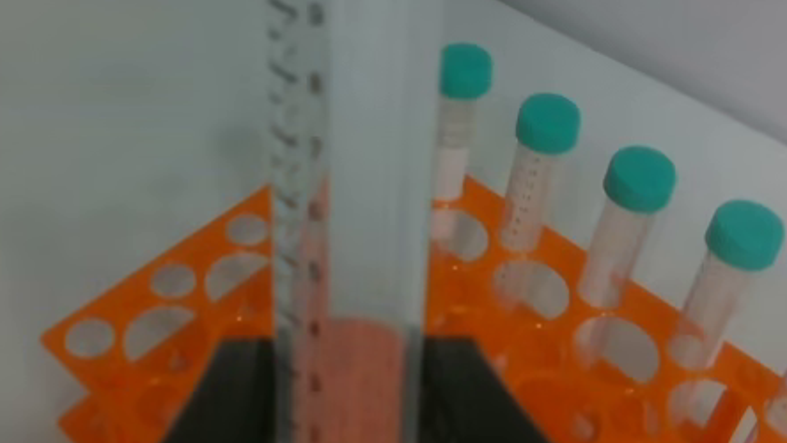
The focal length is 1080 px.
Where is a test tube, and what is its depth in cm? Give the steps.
Location: (745, 233)
Opposite edges: (680, 365), (760, 207)
Size in the image = sqrt((760 - 680)^2 + (365 - 207)^2) = 177 px
Real size ≈ 6.0 cm
Depth = focal length * real size / size in the image = 1080 * 6.0 / 177 = 36.6 cm
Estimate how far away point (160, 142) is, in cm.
51.7
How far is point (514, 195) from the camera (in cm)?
41.2
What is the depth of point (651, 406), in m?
0.37
